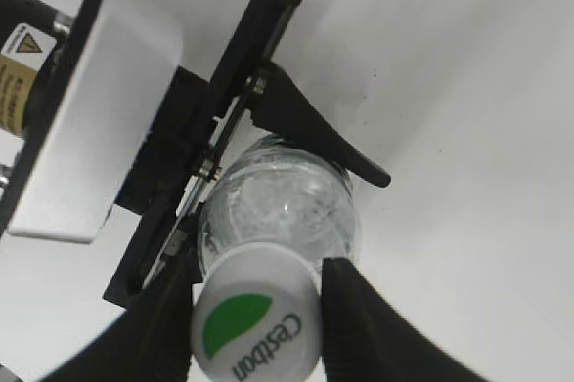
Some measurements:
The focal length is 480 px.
Query: sideways offset the cap near (256,333) vs gripper
In cm, please. Format: JSON Positive means right.
Result: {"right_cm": -0.1}
